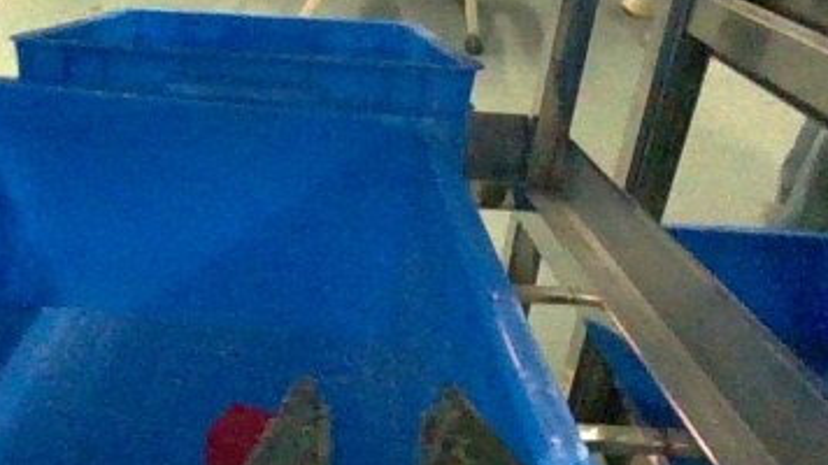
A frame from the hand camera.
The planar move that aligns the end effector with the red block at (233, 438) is 41 millimetres to the left and 279 millimetres down.
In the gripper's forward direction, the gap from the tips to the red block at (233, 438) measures 276 millimetres.
